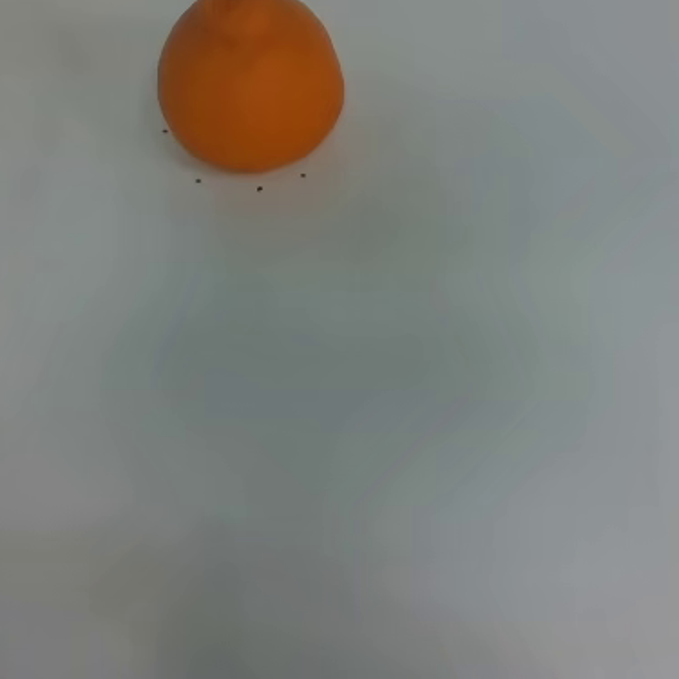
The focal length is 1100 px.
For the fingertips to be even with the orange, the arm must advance 13.9 inches.
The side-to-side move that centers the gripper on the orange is 0.9 inches to the left.
